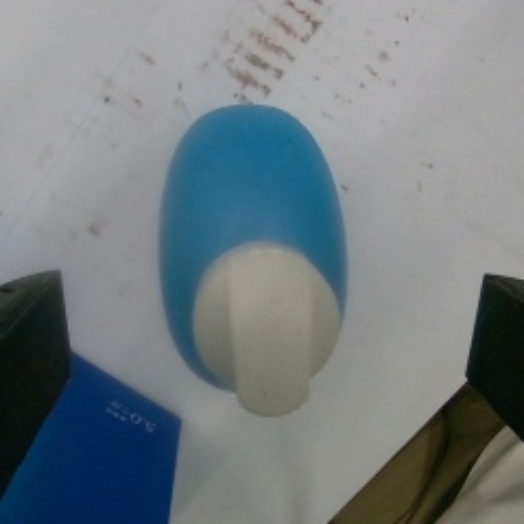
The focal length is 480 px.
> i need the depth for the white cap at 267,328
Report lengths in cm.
9.7 centimetres.
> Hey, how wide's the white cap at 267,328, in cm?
3.2 centimetres.
